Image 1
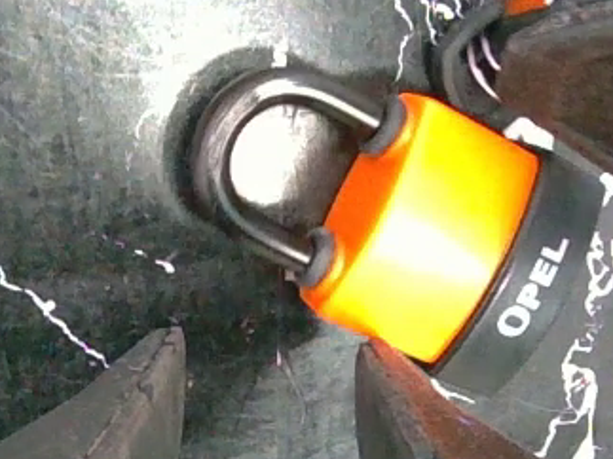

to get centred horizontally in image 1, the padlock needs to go left.
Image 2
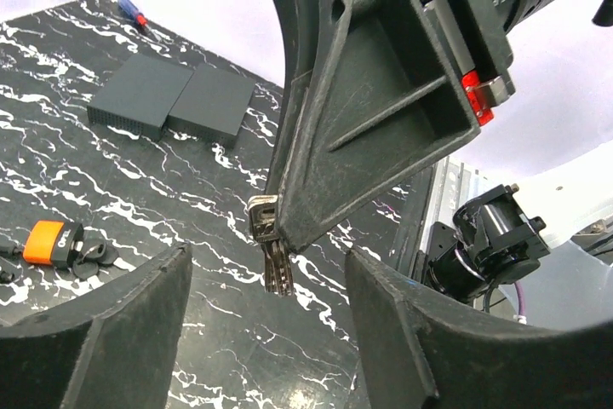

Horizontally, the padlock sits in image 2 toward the left.
